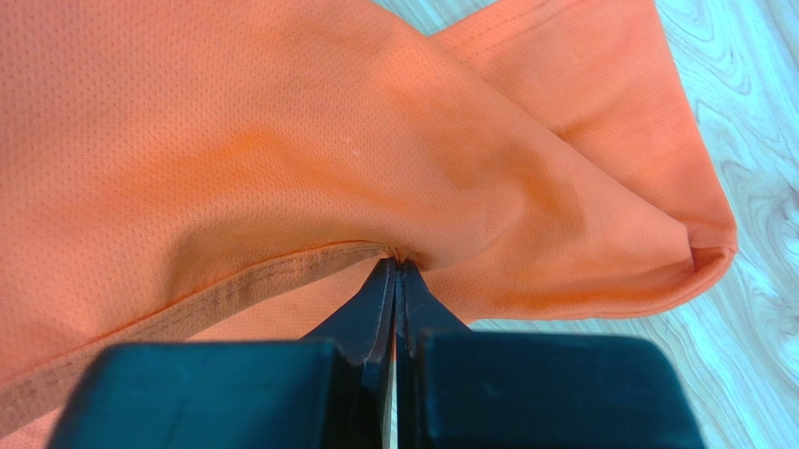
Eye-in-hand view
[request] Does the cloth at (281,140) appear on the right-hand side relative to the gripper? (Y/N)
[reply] N
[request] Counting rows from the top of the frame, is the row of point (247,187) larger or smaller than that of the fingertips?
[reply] smaller
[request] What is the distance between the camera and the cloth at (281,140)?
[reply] 4.9 inches
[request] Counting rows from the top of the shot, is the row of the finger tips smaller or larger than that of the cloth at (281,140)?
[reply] larger
